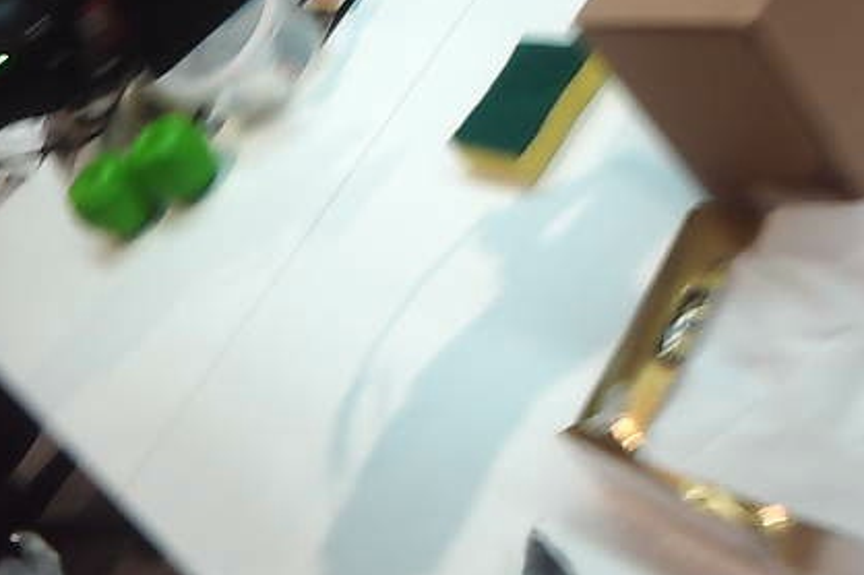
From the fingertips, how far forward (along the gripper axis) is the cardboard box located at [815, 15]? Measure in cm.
About 27.0 cm along the axis.
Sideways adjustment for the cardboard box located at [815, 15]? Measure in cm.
16.2 cm to the right, roughly.
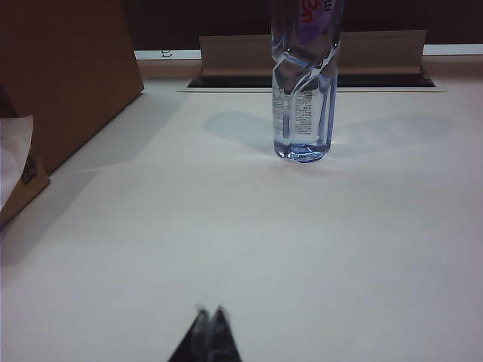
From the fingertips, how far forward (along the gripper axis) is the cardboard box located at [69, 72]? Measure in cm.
About 32.9 cm along the axis.
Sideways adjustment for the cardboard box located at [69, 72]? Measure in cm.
19.6 cm to the left, roughly.
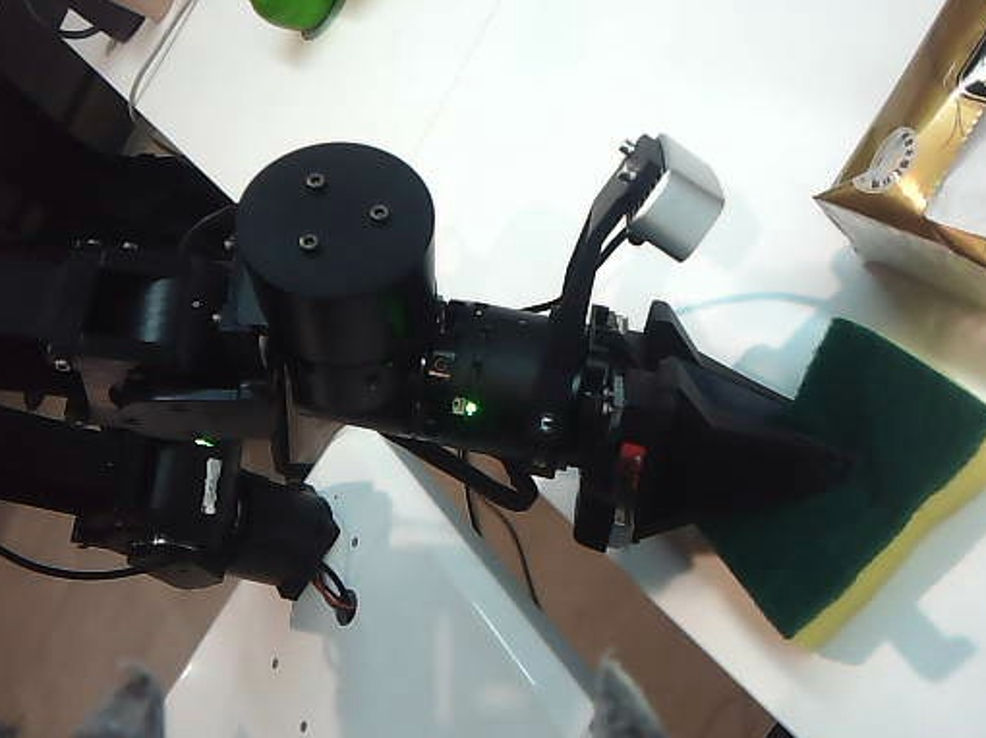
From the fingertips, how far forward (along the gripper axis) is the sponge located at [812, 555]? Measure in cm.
About 16.0 cm along the axis.
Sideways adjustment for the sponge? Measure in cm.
12.6 cm to the right, roughly.
